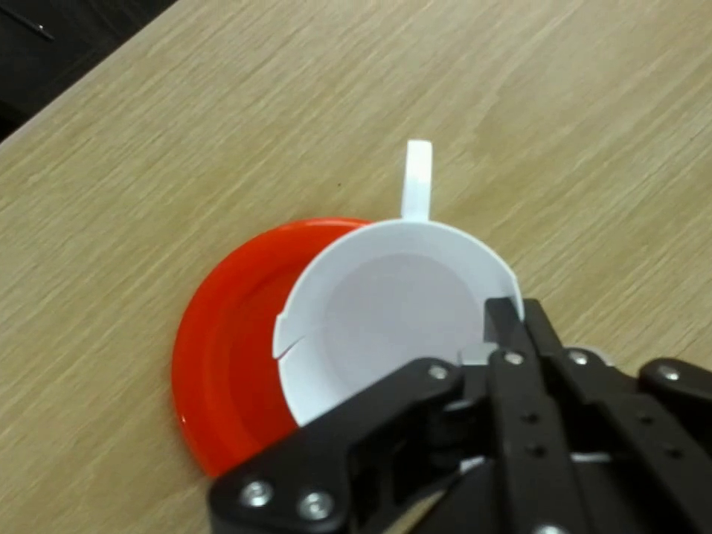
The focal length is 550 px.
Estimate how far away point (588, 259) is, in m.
0.272
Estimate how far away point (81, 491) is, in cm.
23.6
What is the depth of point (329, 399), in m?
0.184
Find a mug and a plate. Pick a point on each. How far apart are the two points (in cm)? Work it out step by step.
Mug: pixel (396, 312), depth: about 18.4 cm
Plate: pixel (215, 356), depth: about 23.8 cm
Difference in the image plane: about 8.4 cm
Depth difference = 23.8 - 18.4 = 5.4 cm
Total distance = sqrt(difference in the image plane^2 + depth difference^2) = sqrt(8.4^2 + 5.4^2) = 10.0 cm
